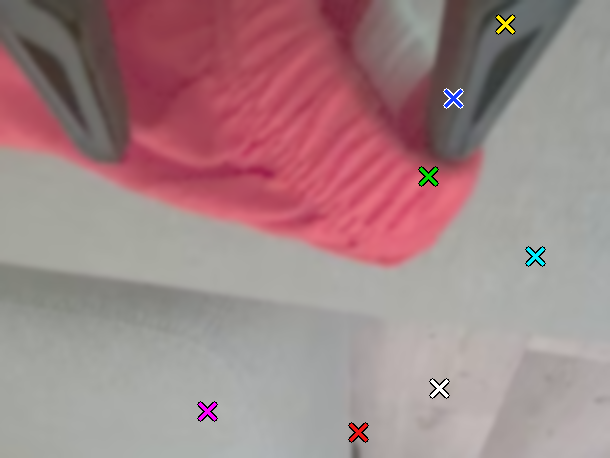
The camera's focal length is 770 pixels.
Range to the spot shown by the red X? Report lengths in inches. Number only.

65.1

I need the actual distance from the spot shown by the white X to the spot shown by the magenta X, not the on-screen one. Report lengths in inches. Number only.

32.2

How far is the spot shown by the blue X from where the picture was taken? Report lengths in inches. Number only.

3.7

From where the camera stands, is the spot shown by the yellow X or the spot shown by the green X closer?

spot shown by the yellow X

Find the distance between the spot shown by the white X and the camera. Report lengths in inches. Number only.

54.2

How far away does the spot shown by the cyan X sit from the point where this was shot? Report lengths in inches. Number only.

11.4

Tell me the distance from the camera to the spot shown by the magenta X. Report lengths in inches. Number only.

25.1

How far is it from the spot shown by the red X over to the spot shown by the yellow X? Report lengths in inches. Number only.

64.5

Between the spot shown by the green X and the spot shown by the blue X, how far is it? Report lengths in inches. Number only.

0.8

